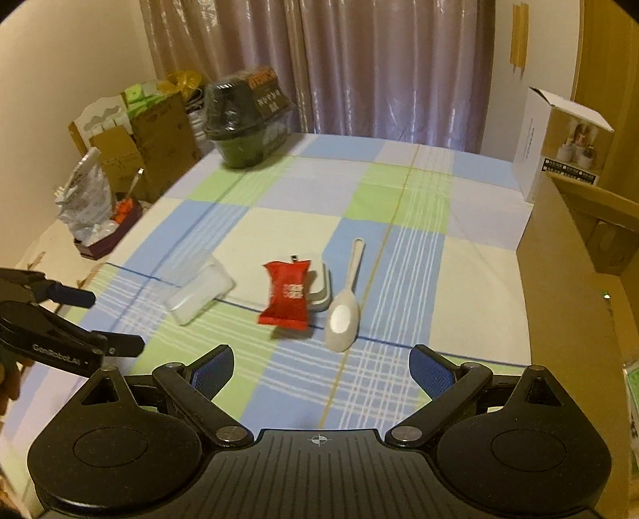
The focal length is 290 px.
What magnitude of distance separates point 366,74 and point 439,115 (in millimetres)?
393

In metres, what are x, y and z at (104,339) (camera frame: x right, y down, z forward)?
(-0.148, 0.044, 0.167)

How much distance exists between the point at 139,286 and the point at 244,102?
342mm

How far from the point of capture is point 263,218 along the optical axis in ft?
1.411

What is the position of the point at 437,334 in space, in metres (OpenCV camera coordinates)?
(0.121, 0.058, 0.281)

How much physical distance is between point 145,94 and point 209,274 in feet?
3.963

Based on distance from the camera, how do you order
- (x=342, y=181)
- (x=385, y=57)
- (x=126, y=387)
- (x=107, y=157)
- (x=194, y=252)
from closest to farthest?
(x=126, y=387), (x=194, y=252), (x=342, y=181), (x=107, y=157), (x=385, y=57)

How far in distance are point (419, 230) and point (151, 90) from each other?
1.352 m

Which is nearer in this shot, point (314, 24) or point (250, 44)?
point (314, 24)

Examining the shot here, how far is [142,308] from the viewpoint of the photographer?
339 mm

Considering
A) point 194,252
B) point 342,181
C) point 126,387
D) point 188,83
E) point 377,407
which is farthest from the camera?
point 188,83

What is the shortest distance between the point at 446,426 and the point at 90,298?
0.327 metres

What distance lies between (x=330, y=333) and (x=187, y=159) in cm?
127.8

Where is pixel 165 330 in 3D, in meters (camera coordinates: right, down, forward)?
(-0.177, 0.062, 0.314)

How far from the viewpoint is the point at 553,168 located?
1.120 ft

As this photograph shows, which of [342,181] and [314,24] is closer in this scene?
[342,181]

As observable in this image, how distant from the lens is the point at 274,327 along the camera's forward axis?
0.307m

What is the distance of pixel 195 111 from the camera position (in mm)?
1199

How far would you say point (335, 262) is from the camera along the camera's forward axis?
0.359 meters

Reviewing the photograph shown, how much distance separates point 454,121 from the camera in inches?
46.02

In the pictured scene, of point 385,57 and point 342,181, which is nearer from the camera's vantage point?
point 342,181

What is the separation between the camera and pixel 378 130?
137.5cm

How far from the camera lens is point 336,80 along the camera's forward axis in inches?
47.03
